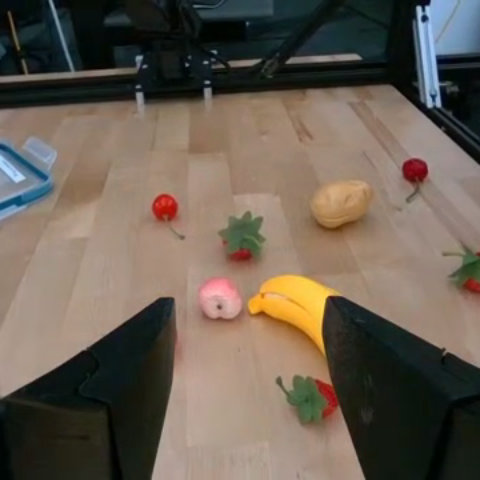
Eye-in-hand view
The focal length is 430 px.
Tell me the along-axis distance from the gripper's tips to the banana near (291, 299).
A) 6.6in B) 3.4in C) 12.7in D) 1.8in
A) 6.6in

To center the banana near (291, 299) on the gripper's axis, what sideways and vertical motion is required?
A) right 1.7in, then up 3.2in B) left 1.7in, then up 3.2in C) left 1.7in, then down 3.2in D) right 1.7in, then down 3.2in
D) right 1.7in, then down 3.2in

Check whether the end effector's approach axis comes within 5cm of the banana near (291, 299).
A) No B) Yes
A) No

